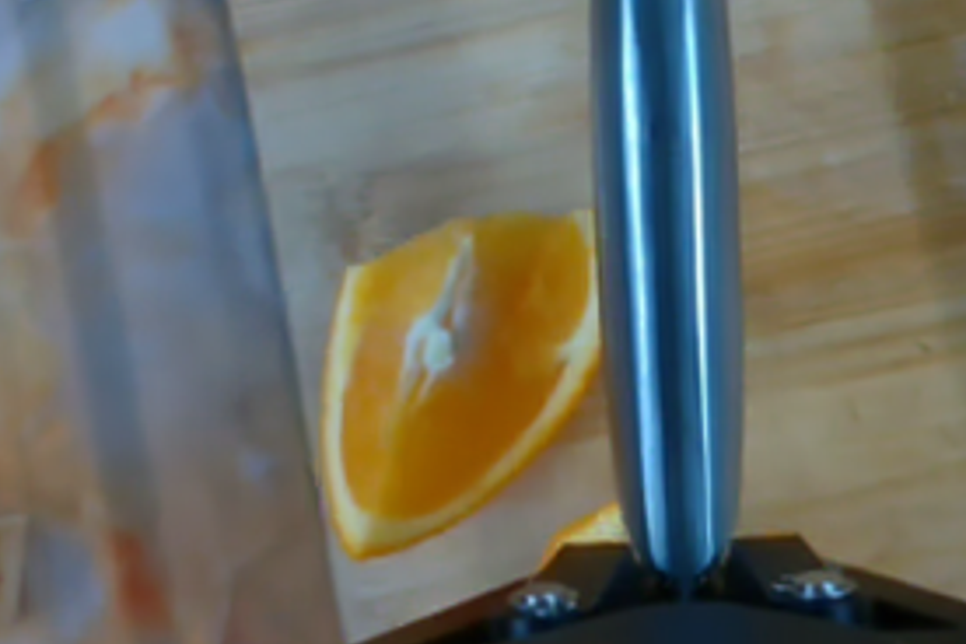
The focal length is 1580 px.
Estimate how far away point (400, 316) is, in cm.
27.2
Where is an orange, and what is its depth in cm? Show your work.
Position in the image: (460, 358)
Opposite edges: (448, 226), (468, 516)
Apparent size = sqrt((468 - 448)^2 + (516 - 226)^2) = 291 px
Physical size: about 5.3 cm
Distance from the camera = focal length * physical size / apparent size = 1580 * 5.3 / 291 = 28.8 cm
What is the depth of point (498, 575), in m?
0.298
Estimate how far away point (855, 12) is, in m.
0.311
